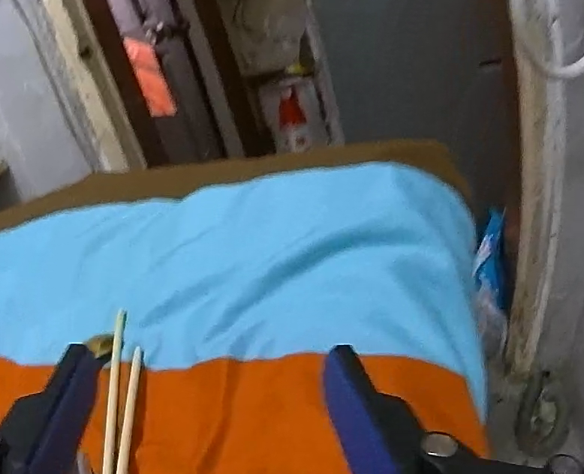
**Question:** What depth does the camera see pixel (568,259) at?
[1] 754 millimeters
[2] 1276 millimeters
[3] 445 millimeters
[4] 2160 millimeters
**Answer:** [1] 754 millimeters

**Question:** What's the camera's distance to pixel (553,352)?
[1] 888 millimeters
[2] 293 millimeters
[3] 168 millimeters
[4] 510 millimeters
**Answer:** [1] 888 millimeters

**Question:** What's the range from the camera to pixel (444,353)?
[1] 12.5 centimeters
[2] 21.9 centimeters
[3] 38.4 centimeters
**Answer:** [2] 21.9 centimeters

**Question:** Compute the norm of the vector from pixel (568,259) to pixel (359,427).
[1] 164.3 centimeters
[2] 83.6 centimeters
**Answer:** [2] 83.6 centimeters

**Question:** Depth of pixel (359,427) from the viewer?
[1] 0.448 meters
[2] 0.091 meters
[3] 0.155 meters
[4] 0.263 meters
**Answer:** [2] 0.091 meters

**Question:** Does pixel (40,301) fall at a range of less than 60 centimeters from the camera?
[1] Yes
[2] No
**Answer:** [1] Yes

